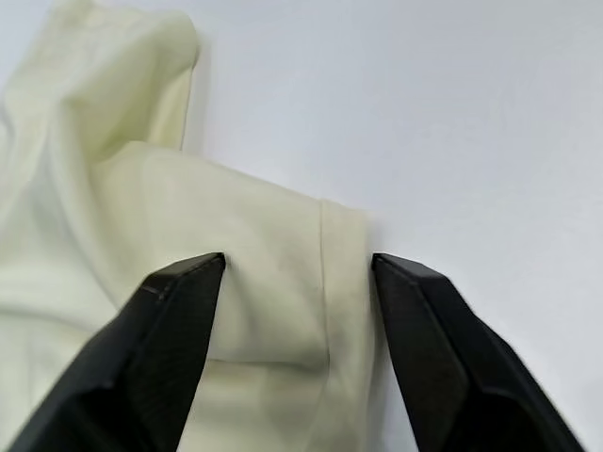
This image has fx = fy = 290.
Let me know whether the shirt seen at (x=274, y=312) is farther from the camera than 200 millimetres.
No.
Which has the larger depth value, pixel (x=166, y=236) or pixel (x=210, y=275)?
Pixel (x=166, y=236).
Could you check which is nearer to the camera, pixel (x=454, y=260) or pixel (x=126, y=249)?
Pixel (x=454, y=260).
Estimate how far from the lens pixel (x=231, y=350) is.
99 millimetres.
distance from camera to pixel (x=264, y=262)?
101 millimetres.
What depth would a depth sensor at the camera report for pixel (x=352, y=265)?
94 millimetres.
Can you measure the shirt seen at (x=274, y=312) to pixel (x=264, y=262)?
18 millimetres.
